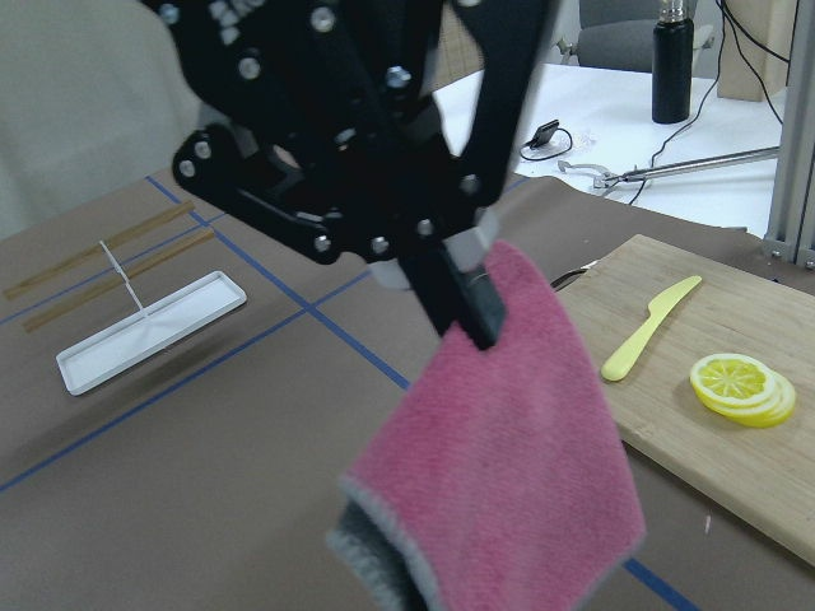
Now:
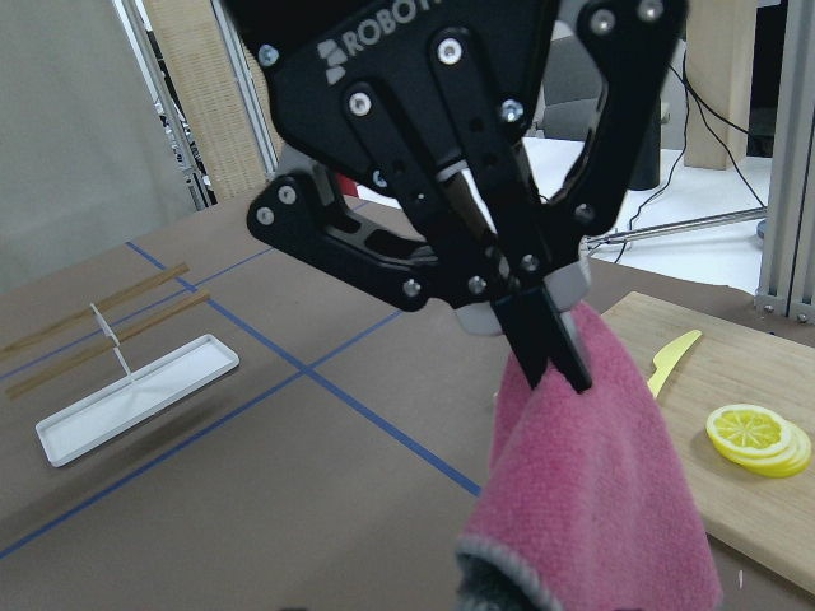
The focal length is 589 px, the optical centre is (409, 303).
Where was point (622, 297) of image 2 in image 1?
[626, 240]
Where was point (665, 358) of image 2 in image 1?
[660, 304]
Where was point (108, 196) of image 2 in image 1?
[131, 128]
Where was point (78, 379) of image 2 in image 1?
[96, 313]
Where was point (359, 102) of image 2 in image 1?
[248, 66]
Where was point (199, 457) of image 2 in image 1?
[204, 390]
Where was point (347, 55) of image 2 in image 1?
[237, 16]
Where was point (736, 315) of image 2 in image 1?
[742, 260]
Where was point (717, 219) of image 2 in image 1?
[743, 156]
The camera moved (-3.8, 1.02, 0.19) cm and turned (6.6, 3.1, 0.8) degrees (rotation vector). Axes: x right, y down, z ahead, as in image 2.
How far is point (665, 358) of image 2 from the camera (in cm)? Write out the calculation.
In image 1: (660, 304)
Lens distortion: small
With the camera's turn undone = (660, 304) rotated by (-6.6, -3.1, -0.8) degrees = (625, 368)
Disparity in x = 625 − 665 = -40 px
Pixels from centre = 625 − 409 = 216 px
Depth = (focal length × move right − pixels from centre × move ahead) ÷ disparity = (589 × (-3.8) − 216 × 0.19) ÷ (-40) = (-2238.2 − 41.04) ÷ (-40) = -2279.24 ÷ (-40) = 57.0 cm
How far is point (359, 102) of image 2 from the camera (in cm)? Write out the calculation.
In image 1: (248, 66)
Lens distortion: small
With the camera's turn undone = (248, 66) rotated by (-6.6, -3.1, -0.8) degrees = (217, 141)
Disparity in x = 217 − 359 = -142 px
Pixels from centre = 217 − 409 = -192 px
Depth = (focal length × move right − pixels from centre × move ahead) ÷ disparity = (589 × (-3.8) − (-192) × 0.19) ÷ (-142) = (-2238.2 − (-36.48)) ÷ (-142) = -2201.72 ÷ (-142) = 15.5 cm
